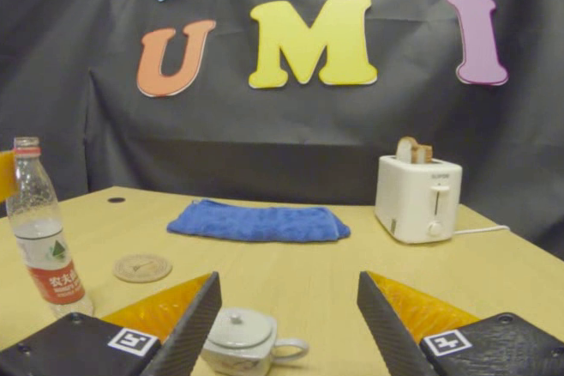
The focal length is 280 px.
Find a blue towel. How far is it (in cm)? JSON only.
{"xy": [216, 220], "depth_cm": 55.2}
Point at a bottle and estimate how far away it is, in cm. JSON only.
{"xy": [63, 287], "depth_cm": 18.4}
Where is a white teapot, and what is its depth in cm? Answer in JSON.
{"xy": [239, 347], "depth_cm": 15.5}
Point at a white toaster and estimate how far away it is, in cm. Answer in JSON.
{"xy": [417, 185], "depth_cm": 46.2}
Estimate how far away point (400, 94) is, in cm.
67.8
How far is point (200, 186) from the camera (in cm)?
92.5
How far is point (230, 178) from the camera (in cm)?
88.3
